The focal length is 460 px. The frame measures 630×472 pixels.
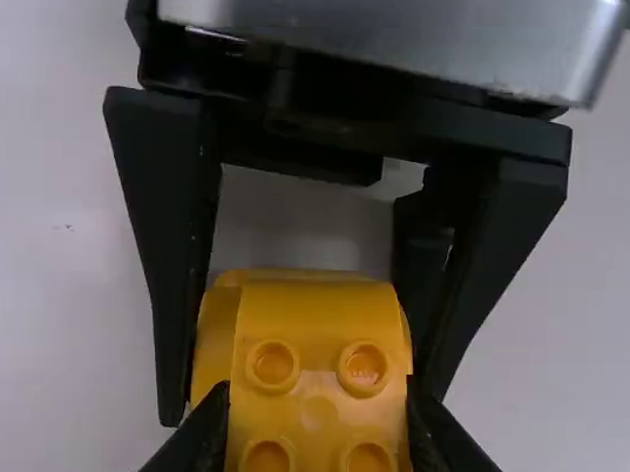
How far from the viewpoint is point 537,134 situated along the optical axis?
93mm

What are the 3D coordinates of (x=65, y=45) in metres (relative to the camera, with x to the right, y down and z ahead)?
(-0.095, -0.073, 0.173)

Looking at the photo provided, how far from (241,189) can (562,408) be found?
0.430 ft

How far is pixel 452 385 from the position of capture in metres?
0.147

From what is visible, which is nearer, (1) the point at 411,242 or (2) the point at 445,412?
(2) the point at 445,412

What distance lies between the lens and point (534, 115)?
10.0cm

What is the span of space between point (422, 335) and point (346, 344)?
0.108 feet

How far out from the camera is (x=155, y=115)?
0.086 meters

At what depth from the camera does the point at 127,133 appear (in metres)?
0.086

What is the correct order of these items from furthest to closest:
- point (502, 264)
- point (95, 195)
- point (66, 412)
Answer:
1. point (95, 195)
2. point (66, 412)
3. point (502, 264)

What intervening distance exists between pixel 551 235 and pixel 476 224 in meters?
0.098

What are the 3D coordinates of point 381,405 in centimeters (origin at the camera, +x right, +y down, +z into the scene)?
(1.2, 3.1, 8.3)

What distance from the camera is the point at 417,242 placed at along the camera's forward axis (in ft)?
0.424

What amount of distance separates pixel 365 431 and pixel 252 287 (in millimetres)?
37

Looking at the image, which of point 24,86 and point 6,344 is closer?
point 6,344

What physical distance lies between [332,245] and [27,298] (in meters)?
0.096

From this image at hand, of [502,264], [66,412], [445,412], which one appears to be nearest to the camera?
[445,412]

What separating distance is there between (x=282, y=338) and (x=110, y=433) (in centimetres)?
7.3

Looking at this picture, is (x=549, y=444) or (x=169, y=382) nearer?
(x=169, y=382)

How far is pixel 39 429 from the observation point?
124mm

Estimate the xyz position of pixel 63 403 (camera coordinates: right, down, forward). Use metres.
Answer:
(-0.071, 0.047, 0.128)

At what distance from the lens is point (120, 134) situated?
8.6cm

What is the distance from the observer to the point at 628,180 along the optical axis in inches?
7.59
